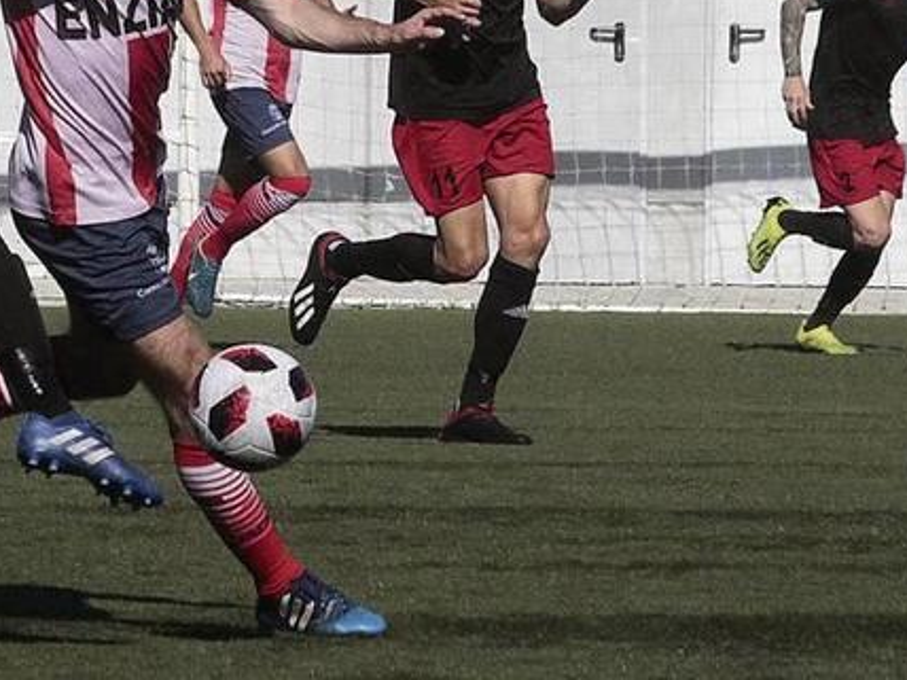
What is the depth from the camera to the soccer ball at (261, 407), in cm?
1226.6
